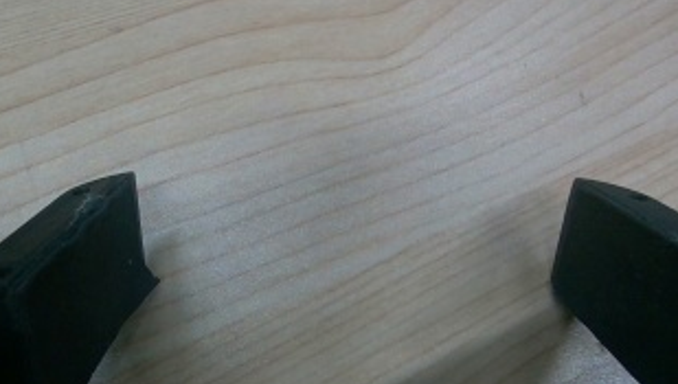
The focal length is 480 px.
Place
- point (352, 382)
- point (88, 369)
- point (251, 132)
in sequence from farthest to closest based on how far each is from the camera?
point (251, 132), point (352, 382), point (88, 369)

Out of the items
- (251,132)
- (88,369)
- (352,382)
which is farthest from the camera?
(251,132)

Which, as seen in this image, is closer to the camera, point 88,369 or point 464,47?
point 88,369

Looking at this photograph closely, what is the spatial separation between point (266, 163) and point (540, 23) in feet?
0.281

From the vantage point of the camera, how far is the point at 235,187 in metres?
0.108

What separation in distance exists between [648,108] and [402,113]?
0.062 metres

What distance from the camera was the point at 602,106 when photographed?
123mm

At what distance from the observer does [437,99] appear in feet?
0.397

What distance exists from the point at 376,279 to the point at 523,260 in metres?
0.032

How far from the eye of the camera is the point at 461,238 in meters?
0.106

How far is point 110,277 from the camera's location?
7.7cm

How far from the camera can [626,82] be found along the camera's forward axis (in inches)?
4.98

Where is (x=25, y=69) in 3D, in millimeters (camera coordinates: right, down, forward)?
(-82, -32, 118)

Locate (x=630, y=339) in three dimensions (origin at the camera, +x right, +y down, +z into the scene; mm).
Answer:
(41, 21, 70)

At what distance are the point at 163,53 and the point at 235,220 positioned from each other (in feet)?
0.172

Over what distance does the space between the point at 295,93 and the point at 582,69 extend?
0.246 ft

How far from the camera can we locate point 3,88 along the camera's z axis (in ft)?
0.378

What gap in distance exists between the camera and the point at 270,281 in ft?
0.325

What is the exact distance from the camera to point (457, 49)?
12.8 cm

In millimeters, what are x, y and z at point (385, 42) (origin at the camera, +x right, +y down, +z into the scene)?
(12, -40, 128)

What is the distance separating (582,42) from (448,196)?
0.062m

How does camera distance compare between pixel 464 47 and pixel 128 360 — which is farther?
pixel 464 47

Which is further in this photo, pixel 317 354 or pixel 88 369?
pixel 317 354
